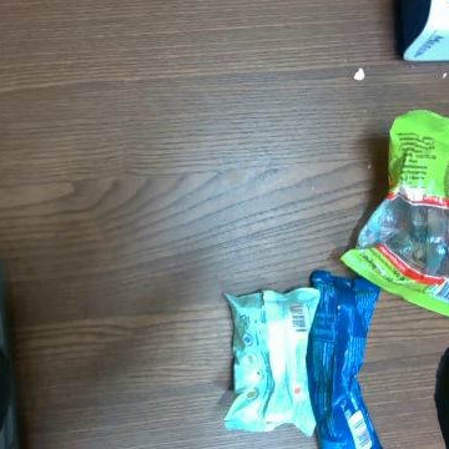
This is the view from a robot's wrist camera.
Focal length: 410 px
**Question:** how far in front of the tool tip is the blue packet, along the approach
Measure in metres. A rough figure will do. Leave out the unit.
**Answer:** 0.21

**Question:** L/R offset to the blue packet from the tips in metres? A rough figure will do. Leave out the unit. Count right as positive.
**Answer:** 0.11

